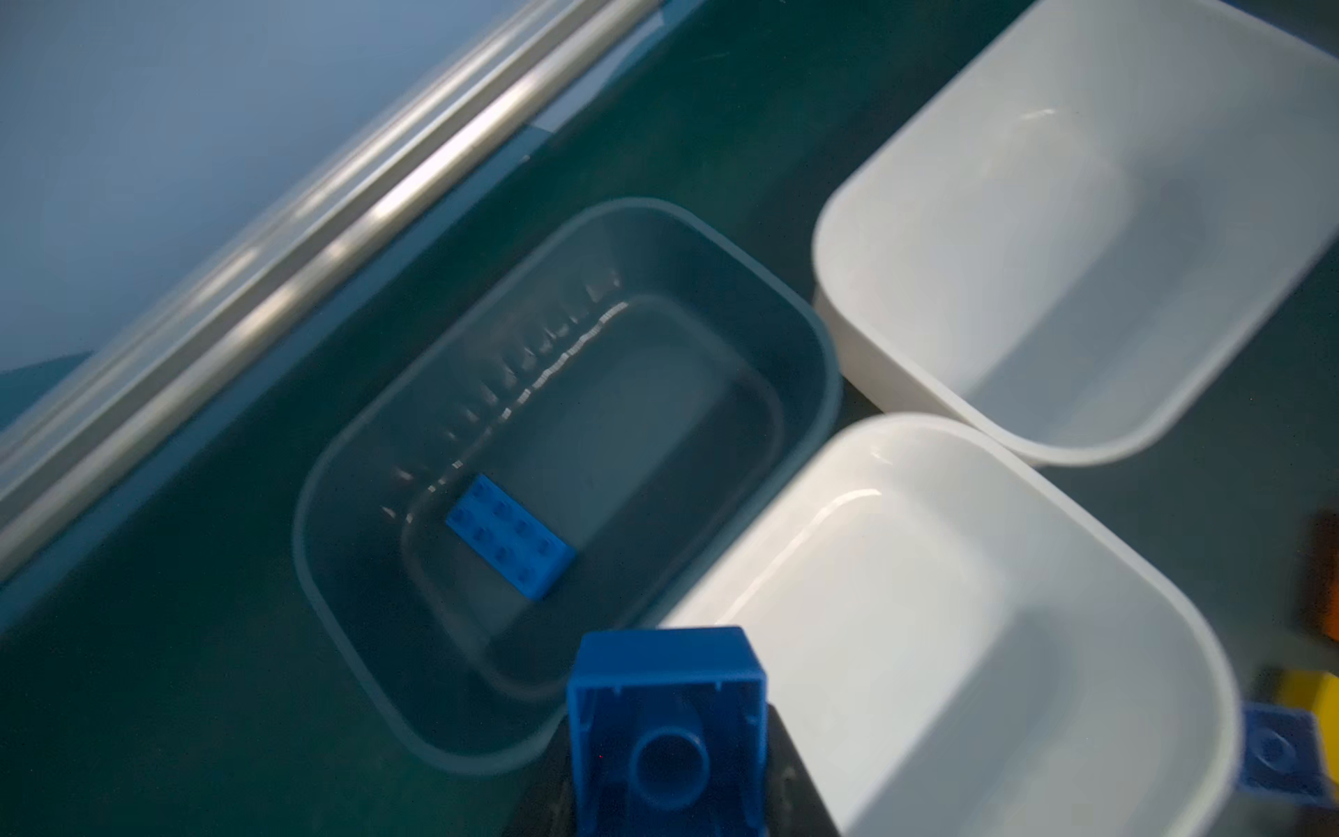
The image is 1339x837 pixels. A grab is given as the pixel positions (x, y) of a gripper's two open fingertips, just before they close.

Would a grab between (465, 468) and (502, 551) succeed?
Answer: No

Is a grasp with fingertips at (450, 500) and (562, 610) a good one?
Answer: Yes

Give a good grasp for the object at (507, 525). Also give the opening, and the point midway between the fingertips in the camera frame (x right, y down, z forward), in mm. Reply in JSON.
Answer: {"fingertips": [[483, 580], [547, 495]], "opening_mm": 53, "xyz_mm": [-79, 43, 257]}

